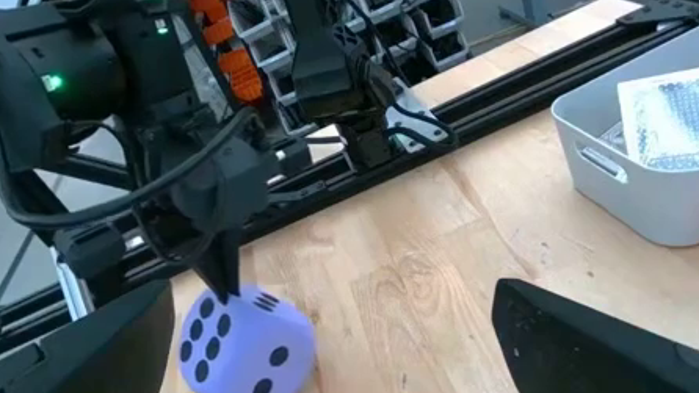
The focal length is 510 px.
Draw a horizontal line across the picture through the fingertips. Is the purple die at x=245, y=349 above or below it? The purple die at x=245, y=349 appears below the fingertips in the picture.
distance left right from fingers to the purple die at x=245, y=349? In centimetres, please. To line the gripper up with the purple die at x=245, y=349, it needs to move 3.8 centimetres to the left.
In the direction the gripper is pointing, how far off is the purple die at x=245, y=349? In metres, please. The remaining forward travel before the fingers are even with the purple die at x=245, y=349 is 0.206 metres.
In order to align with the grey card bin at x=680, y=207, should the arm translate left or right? To reach the grey card bin at x=680, y=207, the hand has to go right.
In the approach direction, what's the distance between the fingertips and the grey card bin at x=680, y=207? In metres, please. The approach-axis offset between the TCP and the grey card bin at x=680, y=207 is 0.229 metres.
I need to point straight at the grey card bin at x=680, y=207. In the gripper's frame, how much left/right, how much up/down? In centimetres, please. The in-plane displacement from the gripper axis to the grey card bin at x=680, y=207 amounts to 26.1 centimetres to the right and 6.2 centimetres down.
